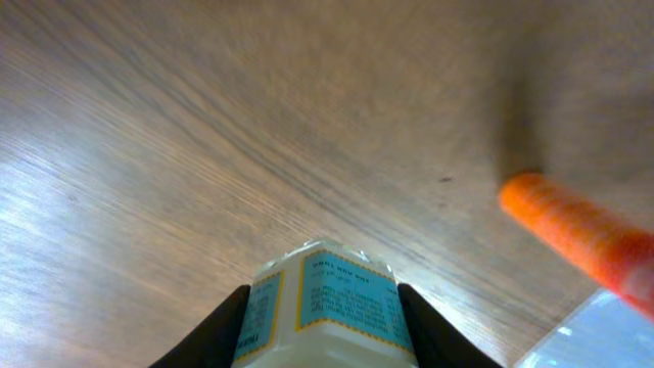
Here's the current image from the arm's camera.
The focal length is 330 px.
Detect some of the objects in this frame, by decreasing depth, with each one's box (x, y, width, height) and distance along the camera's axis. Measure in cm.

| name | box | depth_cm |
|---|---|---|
| clear plastic container | [514, 289, 140, 79] | 24.5 |
| orange bottle | [500, 173, 154, 149] | 12.8 |

